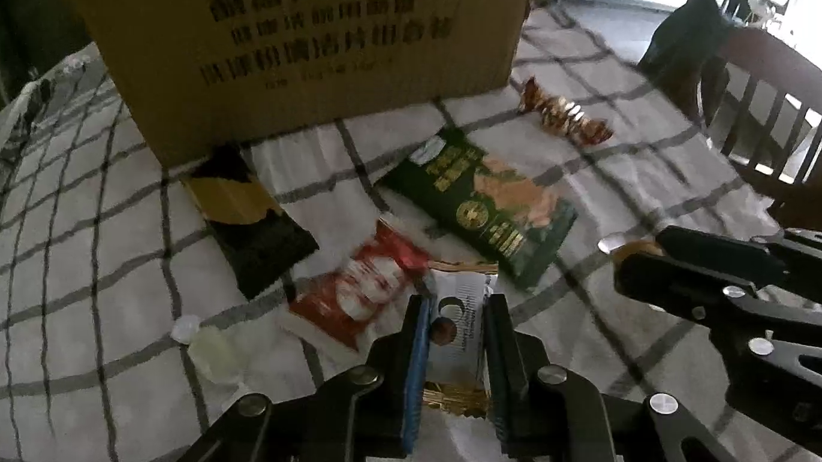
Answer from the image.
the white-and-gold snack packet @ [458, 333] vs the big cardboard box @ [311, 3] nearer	white-and-gold snack packet
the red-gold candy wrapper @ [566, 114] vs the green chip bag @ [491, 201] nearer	green chip bag
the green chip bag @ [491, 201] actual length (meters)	0.08
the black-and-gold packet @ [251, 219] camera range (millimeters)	149
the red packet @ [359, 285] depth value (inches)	5
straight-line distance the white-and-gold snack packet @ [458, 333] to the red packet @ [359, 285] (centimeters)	4
